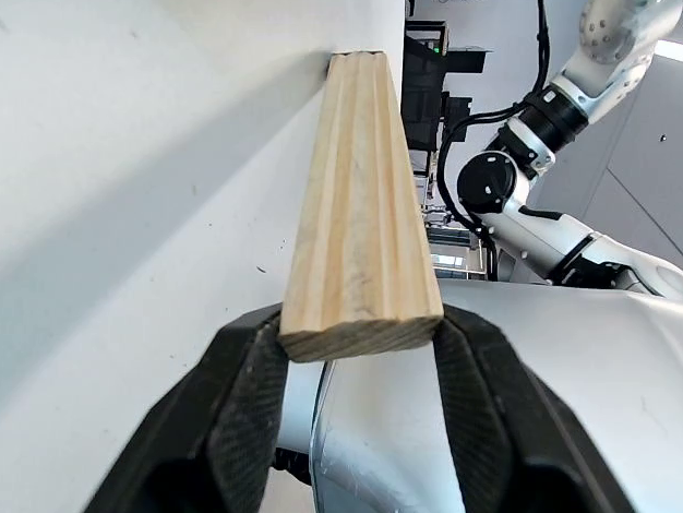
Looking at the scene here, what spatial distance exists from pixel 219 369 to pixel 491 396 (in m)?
0.051

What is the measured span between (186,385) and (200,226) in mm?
96

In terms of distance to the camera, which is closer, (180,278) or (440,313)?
(440,313)

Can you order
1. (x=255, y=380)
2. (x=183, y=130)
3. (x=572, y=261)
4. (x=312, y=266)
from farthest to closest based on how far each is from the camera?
(x=572, y=261)
(x=183, y=130)
(x=312, y=266)
(x=255, y=380)

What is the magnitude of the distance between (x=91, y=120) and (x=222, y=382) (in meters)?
0.085

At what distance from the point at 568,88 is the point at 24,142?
0.481 m

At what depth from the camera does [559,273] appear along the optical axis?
0.373 m

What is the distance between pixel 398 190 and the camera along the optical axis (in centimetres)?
12.0

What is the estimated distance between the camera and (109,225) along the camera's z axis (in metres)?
0.106

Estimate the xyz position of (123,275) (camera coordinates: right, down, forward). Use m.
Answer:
(-0.071, 0.007, 0.112)

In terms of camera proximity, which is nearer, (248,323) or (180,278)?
(248,323)

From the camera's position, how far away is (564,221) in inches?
14.85

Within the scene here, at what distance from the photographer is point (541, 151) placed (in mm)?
402

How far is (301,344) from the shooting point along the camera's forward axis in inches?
3.34

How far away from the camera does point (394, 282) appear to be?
0.091 m

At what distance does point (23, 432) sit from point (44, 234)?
0.173 ft

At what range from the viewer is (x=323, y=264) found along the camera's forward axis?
0.097 meters

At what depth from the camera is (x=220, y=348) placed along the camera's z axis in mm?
69

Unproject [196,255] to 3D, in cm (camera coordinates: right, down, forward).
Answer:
(-6.2, 0.0, 14.4)

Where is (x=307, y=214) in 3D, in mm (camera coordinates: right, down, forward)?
(-11, -14, 113)

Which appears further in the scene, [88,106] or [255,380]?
[88,106]

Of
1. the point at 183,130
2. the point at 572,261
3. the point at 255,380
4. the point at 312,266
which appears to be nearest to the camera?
the point at 255,380

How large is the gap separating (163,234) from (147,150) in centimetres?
2.9
